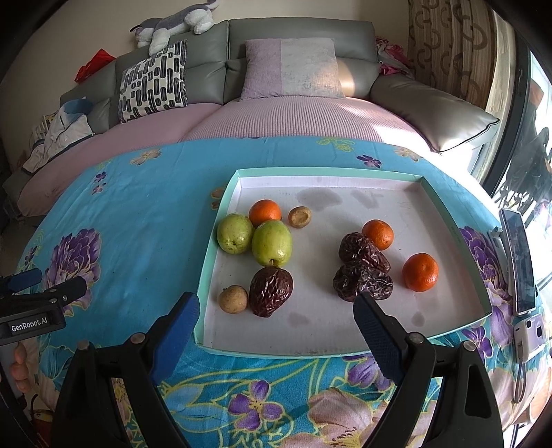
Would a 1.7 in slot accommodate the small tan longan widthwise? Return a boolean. true
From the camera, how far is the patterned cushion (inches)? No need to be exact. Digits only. 25
